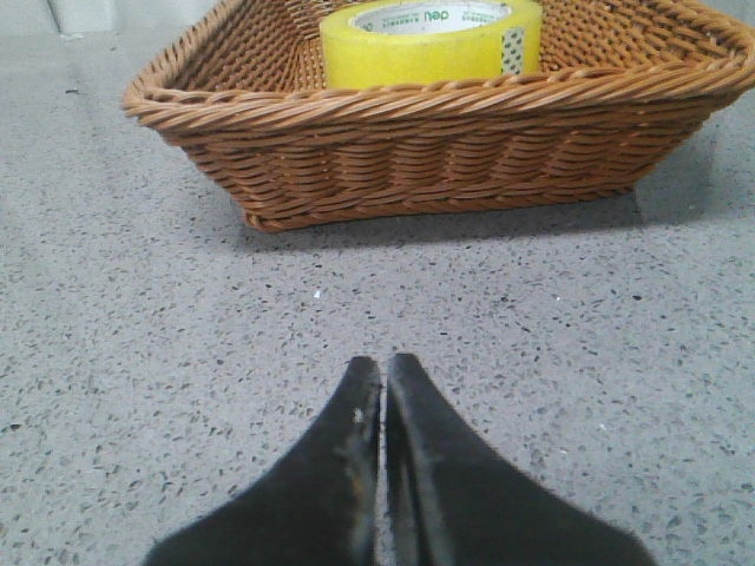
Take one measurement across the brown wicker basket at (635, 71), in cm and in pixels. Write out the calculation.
Physical size ≈ 20.8 cm
Edges: (129, 115), (708, 115)
Size in pixels = 708 - 129 = 579 px
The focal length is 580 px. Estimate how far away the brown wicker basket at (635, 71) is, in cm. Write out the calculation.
Depth = focal length * physical size / size in pixels = 580 * 20.8 / 579 = 20.8 cm
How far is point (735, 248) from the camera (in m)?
0.225
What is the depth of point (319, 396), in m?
0.181
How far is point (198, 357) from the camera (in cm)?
19.9
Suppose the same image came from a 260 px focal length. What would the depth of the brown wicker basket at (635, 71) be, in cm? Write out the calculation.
Depth = focal length * physical size / size in pixels = 260 * 20.8 / 579 = 9.3 cm
